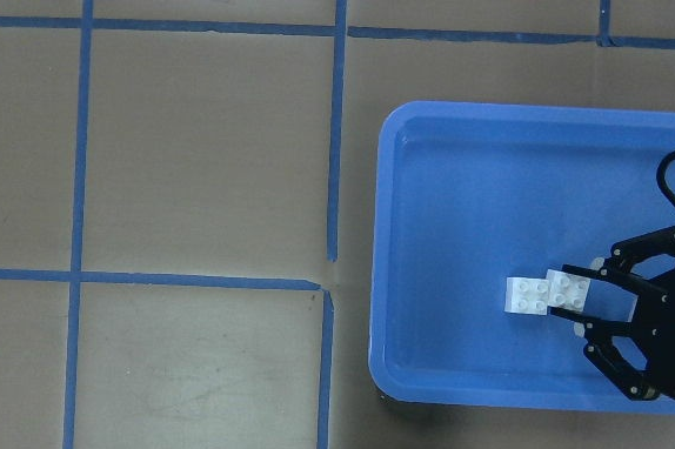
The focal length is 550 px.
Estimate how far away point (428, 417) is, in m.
0.512
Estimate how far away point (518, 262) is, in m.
0.510
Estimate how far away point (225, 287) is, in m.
0.517
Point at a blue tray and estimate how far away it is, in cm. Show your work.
Location: (493, 193)
Endpoints: (532, 407), (546, 107)
Size in pixels = √((546 - 532)² + (407 - 107)²) = 300 px
Real size ≈ 26.6 cm
Depth = focal length · real size / size in pixels = 550 · 26.6 / 300 = 48.8 cm
